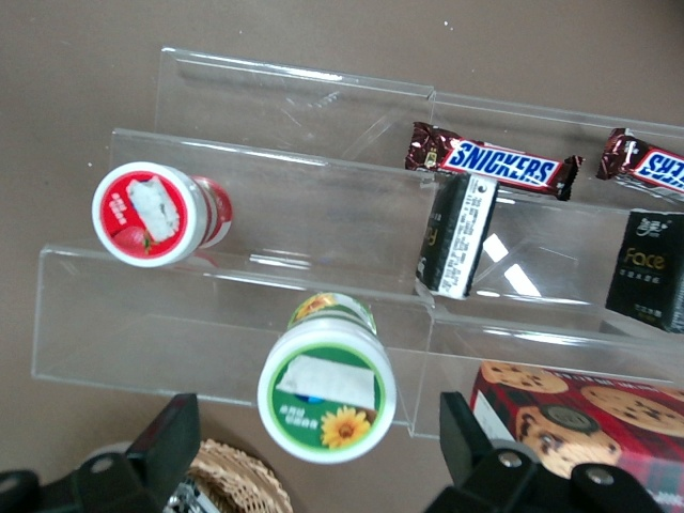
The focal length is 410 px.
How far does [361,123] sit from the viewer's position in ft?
1.227

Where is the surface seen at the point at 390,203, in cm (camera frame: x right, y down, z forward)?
(4.0, -4.9, 37.9)

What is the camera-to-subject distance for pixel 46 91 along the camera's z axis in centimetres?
36.6

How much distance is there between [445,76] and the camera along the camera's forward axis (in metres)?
0.372

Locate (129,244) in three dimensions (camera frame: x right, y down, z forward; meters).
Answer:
(-0.113, -0.007, 0.214)

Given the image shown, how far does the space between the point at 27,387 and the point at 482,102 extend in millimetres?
510

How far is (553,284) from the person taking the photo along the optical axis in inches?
14.37

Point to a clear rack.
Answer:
(267, 267)

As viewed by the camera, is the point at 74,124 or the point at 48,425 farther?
the point at 48,425

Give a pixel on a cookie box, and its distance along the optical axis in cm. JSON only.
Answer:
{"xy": [576, 412], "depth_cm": 19.1}

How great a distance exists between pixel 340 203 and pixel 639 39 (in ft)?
1.023

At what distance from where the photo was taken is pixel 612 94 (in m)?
0.377

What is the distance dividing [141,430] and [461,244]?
35.8 cm

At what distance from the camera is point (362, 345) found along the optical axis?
0.161 metres

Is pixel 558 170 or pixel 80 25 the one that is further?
pixel 80 25

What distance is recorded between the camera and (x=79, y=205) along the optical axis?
37.8 centimetres

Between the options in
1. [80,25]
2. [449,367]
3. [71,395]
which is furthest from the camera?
[71,395]

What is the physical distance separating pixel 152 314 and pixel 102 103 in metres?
0.209

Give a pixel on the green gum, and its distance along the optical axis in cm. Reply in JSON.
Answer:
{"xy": [326, 389], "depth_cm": 16.0}

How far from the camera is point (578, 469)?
0.093 meters

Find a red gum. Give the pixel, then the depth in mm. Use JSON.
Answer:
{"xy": [152, 211], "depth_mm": 211}
